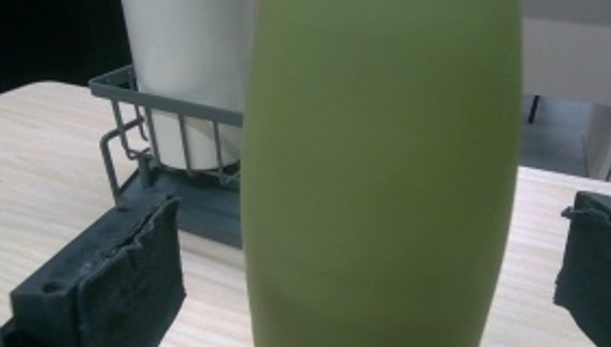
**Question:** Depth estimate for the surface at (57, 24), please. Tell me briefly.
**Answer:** I'd estimate 129.2 cm.

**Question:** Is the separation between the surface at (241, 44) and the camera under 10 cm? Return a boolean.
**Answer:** False

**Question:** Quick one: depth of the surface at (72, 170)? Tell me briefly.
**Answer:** 43.2 cm or so.

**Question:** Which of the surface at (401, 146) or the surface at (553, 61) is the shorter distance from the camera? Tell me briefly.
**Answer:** Should be the surface at (401, 146).

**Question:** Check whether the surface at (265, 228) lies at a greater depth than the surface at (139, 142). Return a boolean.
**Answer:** False

